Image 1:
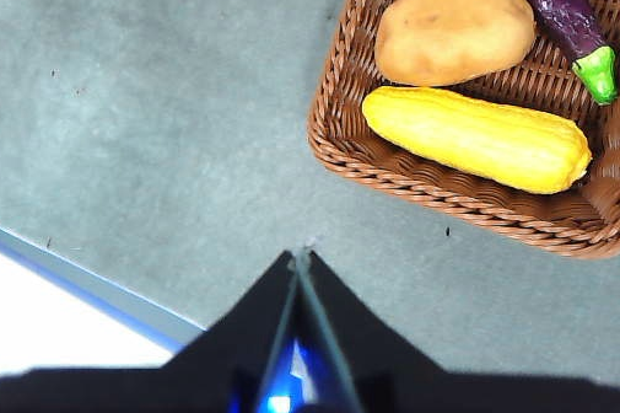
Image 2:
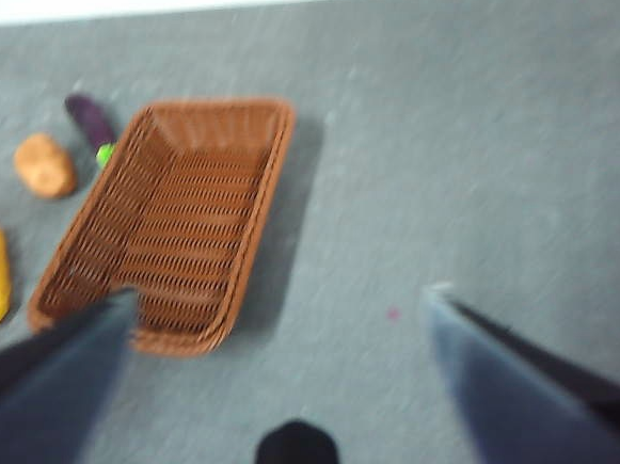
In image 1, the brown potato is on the right.
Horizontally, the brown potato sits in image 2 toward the left.
